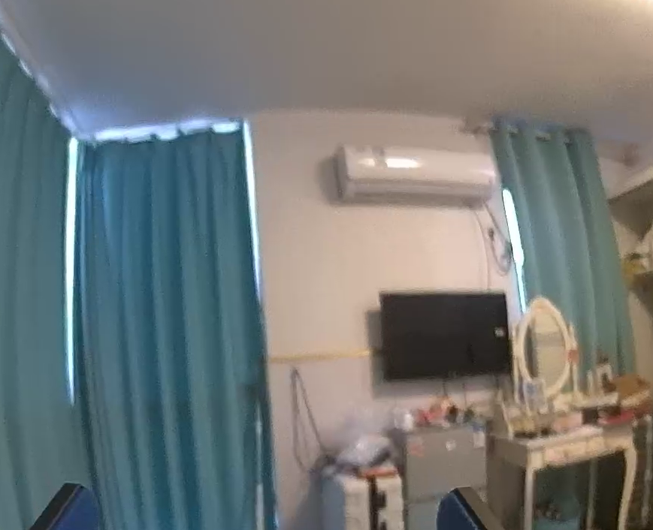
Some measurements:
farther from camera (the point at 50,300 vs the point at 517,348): point at 517,348
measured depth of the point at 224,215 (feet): 8
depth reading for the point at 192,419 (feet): 7
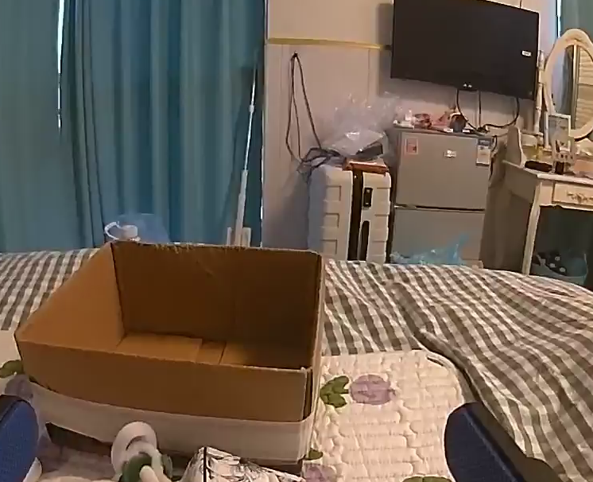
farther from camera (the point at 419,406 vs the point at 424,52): point at 424,52
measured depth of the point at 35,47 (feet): 6
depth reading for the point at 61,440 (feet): 1
